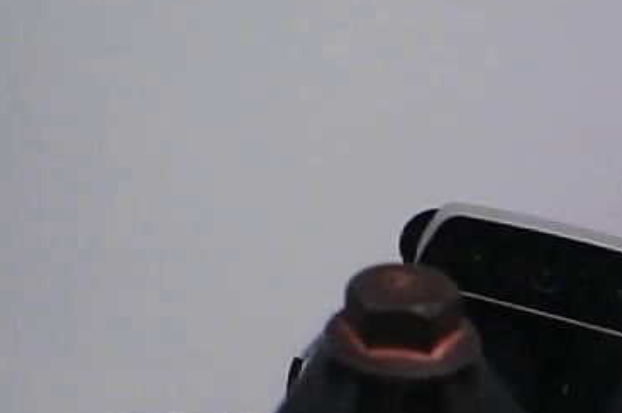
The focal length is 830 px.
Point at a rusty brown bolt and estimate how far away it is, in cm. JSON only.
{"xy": [400, 305], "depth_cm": 10.5}
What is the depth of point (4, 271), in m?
0.716
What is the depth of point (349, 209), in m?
0.667
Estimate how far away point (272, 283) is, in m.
0.687
